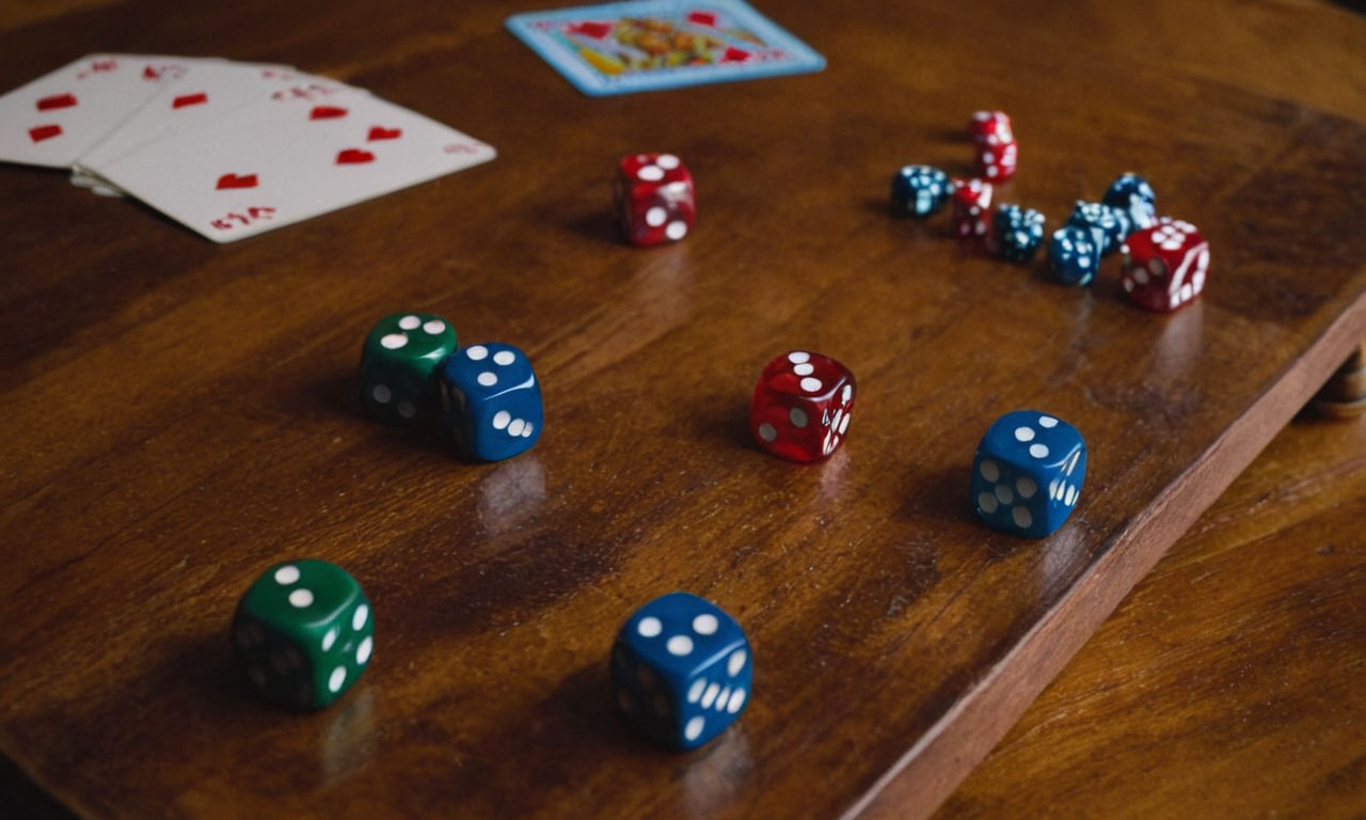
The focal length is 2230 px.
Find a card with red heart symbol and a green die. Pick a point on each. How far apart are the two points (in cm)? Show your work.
Card with red heart symbol: at (291, 162), depth ~ 44.8 cm
Green die: at (303, 633), depth ~ 30.2 cm
Gap across the image ~ 8.4 cm
Depth gap = 44.8 - 30.2 = 14.6 cm
Distance = sqrt(gap across the image**2 + depth gap**2) = sqrt(8.4**2 + 14.6**2) = 16.8 cm
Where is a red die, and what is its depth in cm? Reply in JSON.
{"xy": [803, 406], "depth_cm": 35.4}
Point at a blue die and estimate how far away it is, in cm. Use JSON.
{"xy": [682, 669], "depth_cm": 29.8}
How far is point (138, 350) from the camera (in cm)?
38.7
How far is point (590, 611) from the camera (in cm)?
32.7
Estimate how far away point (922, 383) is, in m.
0.383
